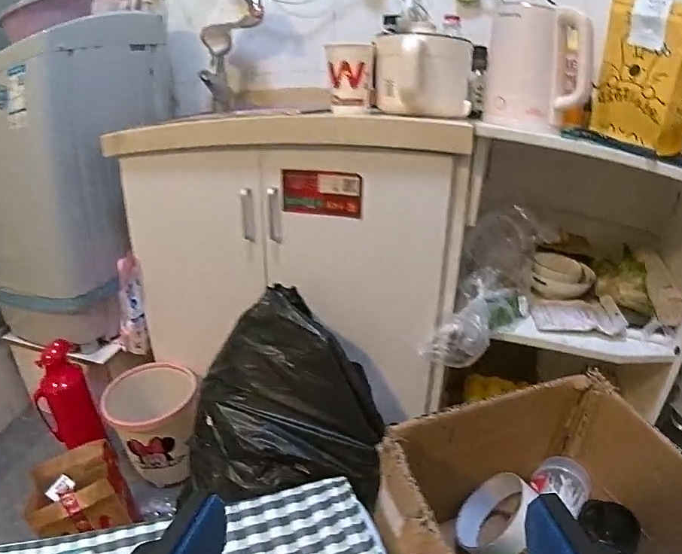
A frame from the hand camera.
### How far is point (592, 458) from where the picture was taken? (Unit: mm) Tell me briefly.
That's 383 millimetres.

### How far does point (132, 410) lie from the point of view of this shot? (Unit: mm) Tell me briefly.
It's about 1000 millimetres away.

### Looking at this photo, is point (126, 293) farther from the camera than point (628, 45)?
Yes.

